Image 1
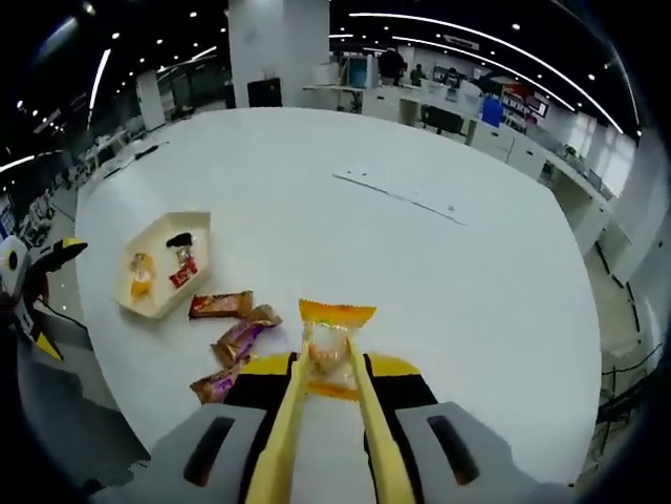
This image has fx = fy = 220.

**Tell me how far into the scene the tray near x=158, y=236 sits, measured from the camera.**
31.9 cm.

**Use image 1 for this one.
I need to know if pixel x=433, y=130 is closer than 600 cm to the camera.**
Yes.

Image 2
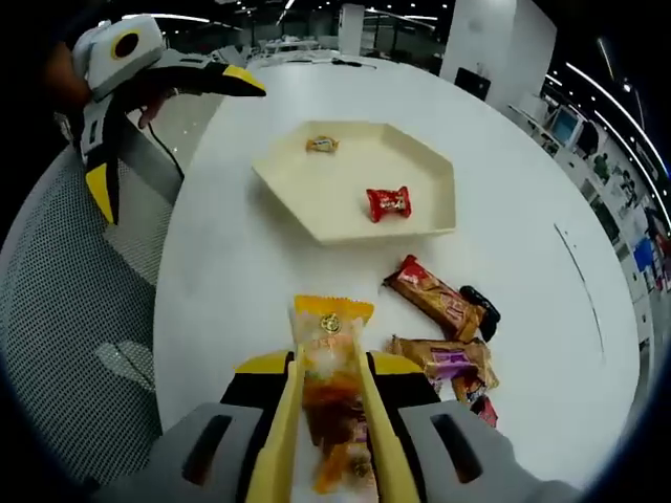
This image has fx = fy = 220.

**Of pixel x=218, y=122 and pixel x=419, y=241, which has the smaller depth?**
Pixel x=419, y=241.

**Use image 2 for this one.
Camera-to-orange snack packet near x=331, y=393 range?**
11.3 cm.

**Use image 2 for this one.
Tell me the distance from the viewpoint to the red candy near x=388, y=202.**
19.1 cm.

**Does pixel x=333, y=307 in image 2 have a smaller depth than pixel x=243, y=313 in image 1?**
Yes.

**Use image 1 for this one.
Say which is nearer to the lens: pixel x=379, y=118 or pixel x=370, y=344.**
Pixel x=370, y=344.

